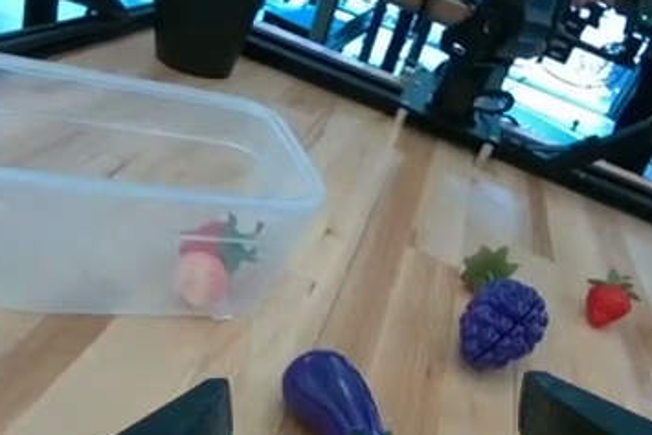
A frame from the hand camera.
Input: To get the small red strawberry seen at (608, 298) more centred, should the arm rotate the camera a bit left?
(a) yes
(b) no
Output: b
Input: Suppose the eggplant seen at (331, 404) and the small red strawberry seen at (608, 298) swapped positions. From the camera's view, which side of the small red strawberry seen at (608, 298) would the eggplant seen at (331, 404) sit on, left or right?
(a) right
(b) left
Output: a
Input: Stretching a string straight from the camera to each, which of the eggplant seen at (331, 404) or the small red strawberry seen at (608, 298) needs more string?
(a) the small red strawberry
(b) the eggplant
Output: a
